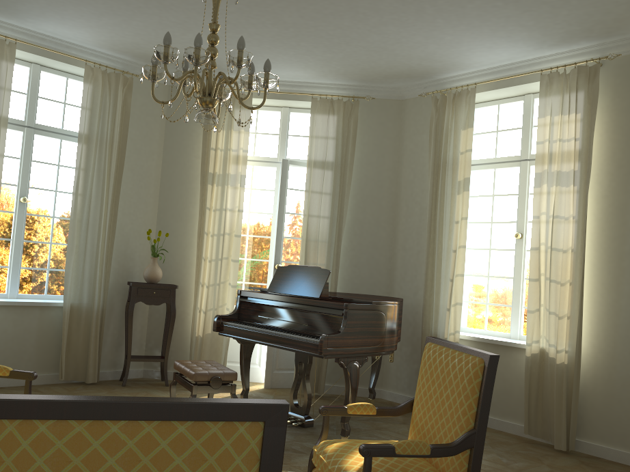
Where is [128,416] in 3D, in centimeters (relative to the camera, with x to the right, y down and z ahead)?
(-39, 37, 125)

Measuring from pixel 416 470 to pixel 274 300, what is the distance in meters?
3.02

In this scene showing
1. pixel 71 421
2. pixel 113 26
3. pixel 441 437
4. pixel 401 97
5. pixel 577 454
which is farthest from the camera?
pixel 401 97

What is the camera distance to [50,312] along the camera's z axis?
6344 mm

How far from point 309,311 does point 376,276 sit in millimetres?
2049

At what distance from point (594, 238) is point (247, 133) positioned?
3.85 meters

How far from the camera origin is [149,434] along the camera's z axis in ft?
4.17

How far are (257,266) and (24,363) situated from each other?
2765 millimetres

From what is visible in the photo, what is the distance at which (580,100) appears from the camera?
542cm

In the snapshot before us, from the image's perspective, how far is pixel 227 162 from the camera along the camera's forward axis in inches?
277

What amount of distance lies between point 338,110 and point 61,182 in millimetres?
3234

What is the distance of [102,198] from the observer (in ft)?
21.4

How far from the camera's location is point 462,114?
6335 millimetres

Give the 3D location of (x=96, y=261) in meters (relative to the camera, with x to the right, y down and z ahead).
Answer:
(-2.34, 0.27, 6.47)

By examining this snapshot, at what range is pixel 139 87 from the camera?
7.02m

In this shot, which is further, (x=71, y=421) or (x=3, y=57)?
(x=3, y=57)

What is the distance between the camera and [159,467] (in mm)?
1285

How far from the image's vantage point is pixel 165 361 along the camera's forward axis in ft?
22.0

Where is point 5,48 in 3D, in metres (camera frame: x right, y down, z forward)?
(-3.01, -1.82, 5.87)

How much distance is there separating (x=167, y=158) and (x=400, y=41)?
3.12m

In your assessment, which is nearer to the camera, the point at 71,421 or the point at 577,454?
the point at 71,421

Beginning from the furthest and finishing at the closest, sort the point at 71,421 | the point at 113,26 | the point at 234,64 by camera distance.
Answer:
1. the point at 113,26
2. the point at 234,64
3. the point at 71,421

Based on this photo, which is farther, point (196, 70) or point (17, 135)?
point (17, 135)
